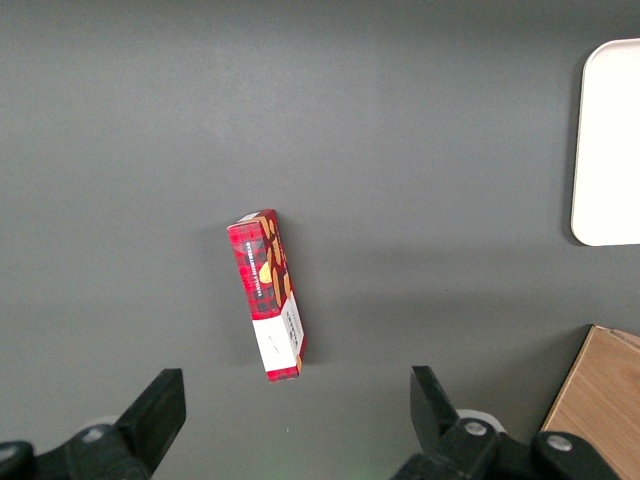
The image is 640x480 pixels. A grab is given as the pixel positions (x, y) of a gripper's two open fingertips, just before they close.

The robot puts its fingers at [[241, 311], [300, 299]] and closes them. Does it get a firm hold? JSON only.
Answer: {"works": true}

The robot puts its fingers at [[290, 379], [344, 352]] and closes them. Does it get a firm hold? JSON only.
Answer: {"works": false, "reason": "slips"}

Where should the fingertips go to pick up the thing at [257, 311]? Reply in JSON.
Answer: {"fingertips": [[238, 302], [297, 284]]}

